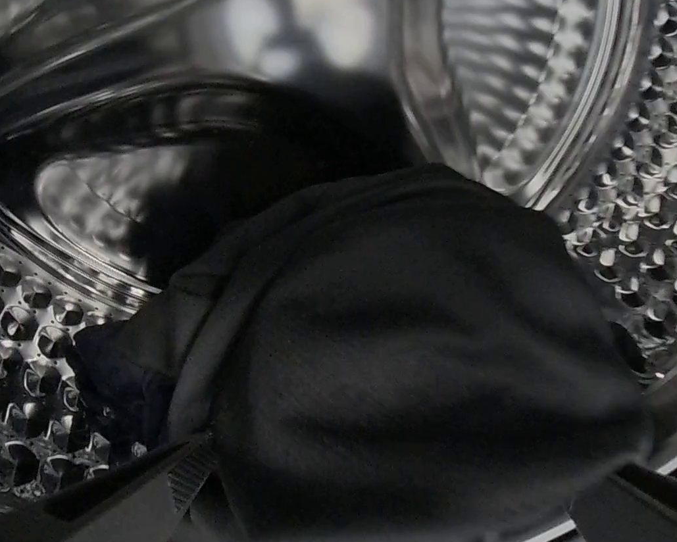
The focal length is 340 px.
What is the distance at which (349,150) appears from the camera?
19.0 cm

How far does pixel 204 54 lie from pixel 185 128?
44mm

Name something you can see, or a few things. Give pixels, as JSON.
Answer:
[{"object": "dark crumpled garment", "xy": [392, 341]}]

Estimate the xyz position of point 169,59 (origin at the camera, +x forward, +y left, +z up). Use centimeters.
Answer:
(14.6, 8.7, 10.6)

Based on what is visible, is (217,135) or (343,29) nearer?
(343,29)

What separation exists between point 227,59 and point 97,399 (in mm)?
223

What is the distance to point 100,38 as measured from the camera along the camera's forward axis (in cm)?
13.0

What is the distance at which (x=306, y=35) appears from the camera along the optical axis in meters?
0.15

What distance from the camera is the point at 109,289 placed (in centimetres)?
24.8

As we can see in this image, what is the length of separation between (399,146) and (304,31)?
0.08 meters

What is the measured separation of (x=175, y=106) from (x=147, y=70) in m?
0.02

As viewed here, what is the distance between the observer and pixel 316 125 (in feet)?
0.60

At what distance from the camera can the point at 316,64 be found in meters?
0.16

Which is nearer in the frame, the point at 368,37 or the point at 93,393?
the point at 368,37

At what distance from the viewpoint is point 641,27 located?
15.9 cm

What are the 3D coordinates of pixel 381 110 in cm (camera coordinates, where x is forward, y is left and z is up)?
(17.8, -2.3, 9.0)

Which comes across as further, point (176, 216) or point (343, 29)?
point (176, 216)

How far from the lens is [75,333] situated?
0.712 ft
